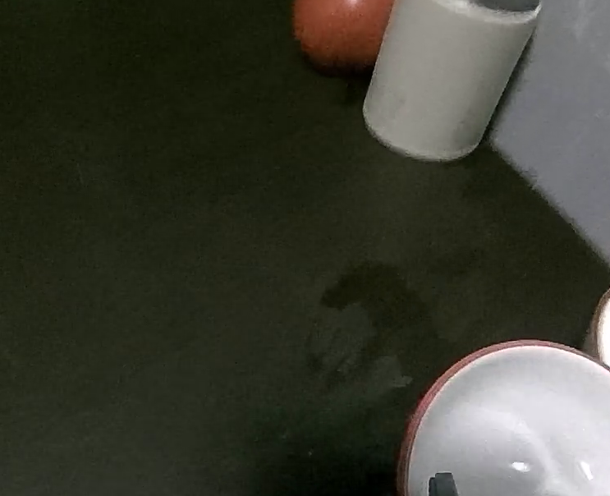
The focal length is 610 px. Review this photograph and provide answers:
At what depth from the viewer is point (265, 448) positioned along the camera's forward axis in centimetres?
19.8

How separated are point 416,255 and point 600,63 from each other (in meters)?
0.125

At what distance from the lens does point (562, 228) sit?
0.949 ft

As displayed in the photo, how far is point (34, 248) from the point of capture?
0.239m

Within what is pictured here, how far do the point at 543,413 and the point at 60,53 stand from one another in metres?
0.314

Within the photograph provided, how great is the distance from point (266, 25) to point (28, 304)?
230 millimetres

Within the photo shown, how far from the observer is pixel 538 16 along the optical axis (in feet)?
0.884

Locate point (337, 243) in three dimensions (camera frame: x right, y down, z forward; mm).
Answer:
(13, -2, 260)

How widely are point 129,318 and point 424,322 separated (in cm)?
11.5

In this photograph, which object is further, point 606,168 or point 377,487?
point 606,168

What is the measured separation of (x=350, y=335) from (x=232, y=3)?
0.840ft

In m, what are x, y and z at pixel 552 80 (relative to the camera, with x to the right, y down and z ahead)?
(0.118, -0.086, 0.277)

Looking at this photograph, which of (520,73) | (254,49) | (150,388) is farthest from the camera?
(254,49)

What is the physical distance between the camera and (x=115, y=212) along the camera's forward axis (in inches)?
10.07

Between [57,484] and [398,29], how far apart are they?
23.2 cm

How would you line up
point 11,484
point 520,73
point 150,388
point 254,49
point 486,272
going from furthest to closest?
point 254,49 → point 520,73 → point 486,272 → point 150,388 → point 11,484

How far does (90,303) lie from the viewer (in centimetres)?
22.5

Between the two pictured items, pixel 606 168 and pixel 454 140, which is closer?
pixel 606 168

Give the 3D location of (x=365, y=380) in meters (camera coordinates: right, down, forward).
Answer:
(0.022, 0.048, 0.219)

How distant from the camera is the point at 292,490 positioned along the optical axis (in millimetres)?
189

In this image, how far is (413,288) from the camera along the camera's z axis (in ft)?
0.818

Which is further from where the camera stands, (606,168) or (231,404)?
(606,168)

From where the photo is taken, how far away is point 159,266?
24.1cm
